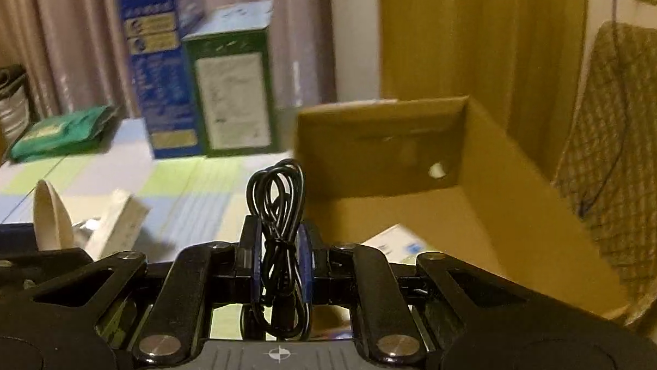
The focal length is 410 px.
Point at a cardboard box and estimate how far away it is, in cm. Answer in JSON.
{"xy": [229, 49], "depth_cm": 57.5}
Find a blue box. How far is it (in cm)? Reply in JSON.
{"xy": [160, 12], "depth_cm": 56.1}
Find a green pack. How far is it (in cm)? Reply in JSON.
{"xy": [75, 133], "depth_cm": 69.5}
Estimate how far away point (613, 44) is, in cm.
56.1
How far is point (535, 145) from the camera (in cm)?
84.3
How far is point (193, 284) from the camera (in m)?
0.08
